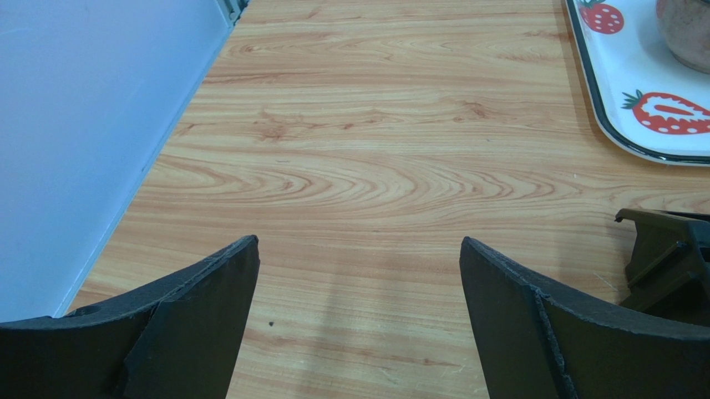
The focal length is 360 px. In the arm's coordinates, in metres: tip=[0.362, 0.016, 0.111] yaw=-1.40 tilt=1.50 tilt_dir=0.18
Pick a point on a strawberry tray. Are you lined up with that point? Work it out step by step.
Strawberry tray: pixel (649, 93)
Where the gripper would land, going straight down: (380, 321)
Gap right in the image ≈ 0.228 m
Gap up in the image ≈ 0.174 m
Image right, in the arm's axes = (cos(yaw), sin(yaw)) = (cos(-1.40), sin(-1.40)) = (0.170, -0.985)
Image up, in the arm's axes = (-sin(yaw), cos(yaw)) = (0.985, 0.170)
Move = gap right × image right + gap up × image up = 0.228 × (0.170, -0.985) + 0.174 × (0.985, 0.170) = (0.210, -0.195) m
New position = tip + move = (0.362, 0.016) + (0.210, -0.195) = (0.572, -0.179) m
Length of the move = √(0.210² + (-0.195)²) = 0.287 m
Lined up (within 0.02 m)? 0.287 ≥ 0.02, so no
